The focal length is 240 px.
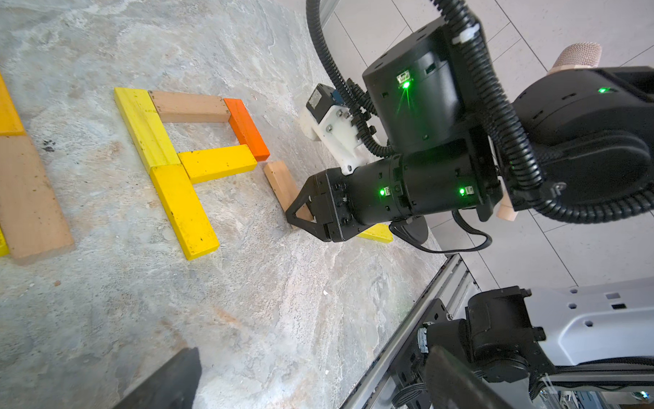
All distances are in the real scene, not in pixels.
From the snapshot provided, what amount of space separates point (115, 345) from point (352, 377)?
23.5cm

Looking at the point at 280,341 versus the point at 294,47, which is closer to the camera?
the point at 280,341

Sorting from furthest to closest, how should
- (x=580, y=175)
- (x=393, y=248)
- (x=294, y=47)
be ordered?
(x=294, y=47)
(x=393, y=248)
(x=580, y=175)

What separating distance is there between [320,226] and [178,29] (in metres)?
0.343

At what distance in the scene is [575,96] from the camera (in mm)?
159

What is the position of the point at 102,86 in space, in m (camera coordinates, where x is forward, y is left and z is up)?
(0.240, 0.231, 0.113)

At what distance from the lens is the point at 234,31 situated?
43.7cm

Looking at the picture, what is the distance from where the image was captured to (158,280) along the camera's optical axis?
0.639 ft

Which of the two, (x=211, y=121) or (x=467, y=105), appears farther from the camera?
(x=211, y=121)

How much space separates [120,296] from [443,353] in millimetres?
221

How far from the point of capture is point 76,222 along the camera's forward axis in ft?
0.583

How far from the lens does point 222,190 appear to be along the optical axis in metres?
0.275

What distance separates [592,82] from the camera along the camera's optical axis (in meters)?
0.161

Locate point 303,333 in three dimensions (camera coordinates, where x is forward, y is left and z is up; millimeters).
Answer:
(258, 26, -134)

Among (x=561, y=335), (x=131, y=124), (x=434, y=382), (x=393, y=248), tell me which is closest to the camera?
(x=434, y=382)

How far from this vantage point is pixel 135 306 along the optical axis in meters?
0.177

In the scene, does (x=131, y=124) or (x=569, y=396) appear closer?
(x=131, y=124)

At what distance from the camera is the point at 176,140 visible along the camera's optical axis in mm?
268

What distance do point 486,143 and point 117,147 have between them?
0.319 metres

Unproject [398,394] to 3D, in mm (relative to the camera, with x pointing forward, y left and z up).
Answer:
(294, -88, -221)

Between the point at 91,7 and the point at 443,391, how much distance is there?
45.5cm

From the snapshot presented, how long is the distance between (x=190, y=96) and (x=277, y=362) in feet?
0.983

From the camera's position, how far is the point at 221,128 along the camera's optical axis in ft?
1.037
